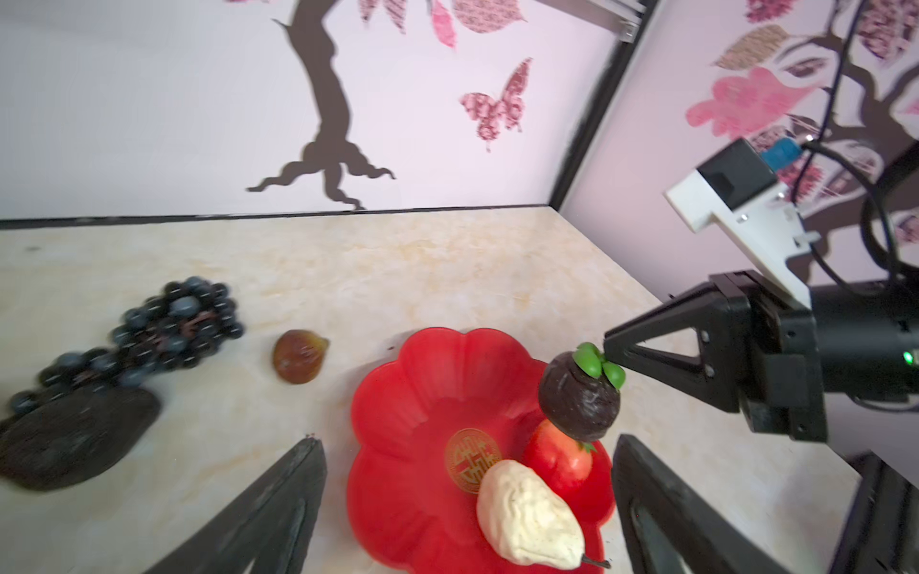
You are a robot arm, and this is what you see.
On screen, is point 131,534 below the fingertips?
Yes.
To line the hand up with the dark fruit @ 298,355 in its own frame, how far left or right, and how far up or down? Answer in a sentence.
It's 16.3 cm to the left and 12.2 cm down in the gripper's frame.
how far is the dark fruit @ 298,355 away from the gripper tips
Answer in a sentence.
That's about 27.7 cm.
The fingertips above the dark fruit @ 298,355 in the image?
No.
